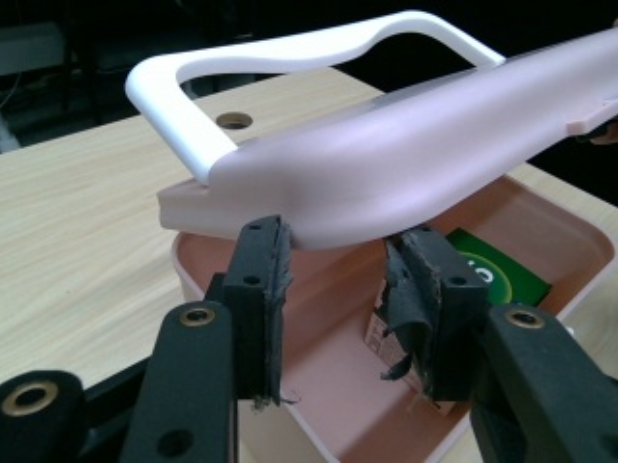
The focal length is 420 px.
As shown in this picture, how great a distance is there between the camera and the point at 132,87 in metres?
0.19

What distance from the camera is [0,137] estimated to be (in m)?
1.48

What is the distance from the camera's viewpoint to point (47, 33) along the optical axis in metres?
1.40

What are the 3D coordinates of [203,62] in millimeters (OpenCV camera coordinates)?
(-53, -84, 208)

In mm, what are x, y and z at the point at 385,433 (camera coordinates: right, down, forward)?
(50, 132, 274)

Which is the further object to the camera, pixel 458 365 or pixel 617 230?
pixel 617 230

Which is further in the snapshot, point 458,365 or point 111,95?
point 111,95

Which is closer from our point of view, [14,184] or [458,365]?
[458,365]

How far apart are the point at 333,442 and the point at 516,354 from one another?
237mm

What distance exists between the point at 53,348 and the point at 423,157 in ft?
1.02

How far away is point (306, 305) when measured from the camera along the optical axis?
34.2 cm

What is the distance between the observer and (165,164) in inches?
18.88

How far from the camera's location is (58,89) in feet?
6.04

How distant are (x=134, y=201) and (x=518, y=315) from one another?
0.42 meters

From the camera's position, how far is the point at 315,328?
0.33 m

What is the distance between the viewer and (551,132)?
16.0 centimetres

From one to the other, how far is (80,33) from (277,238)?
1.35m
